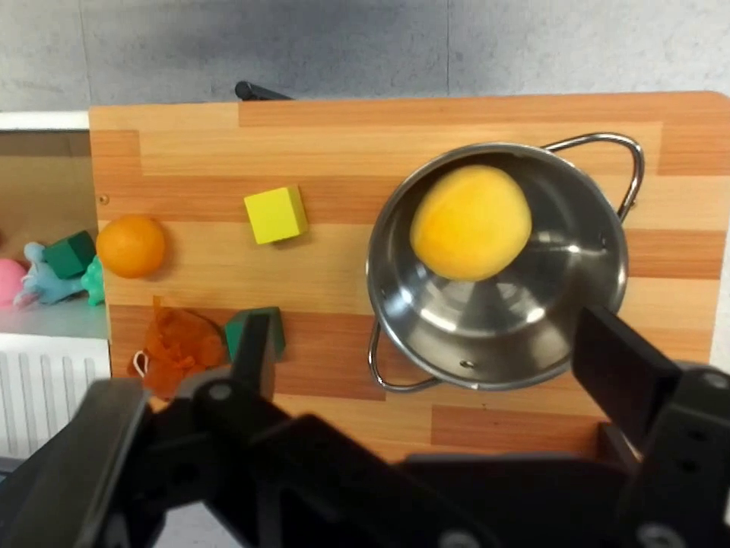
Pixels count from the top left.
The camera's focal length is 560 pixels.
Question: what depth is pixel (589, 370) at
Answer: approx. 157 millimetres

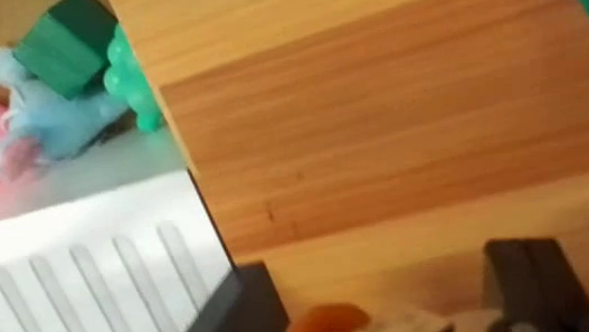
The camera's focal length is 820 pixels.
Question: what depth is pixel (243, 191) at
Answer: approx. 251 millimetres

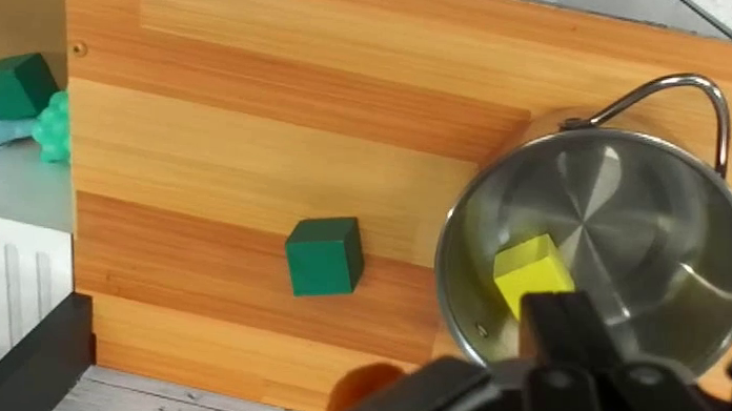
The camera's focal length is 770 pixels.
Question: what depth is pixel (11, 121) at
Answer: approx. 490 millimetres

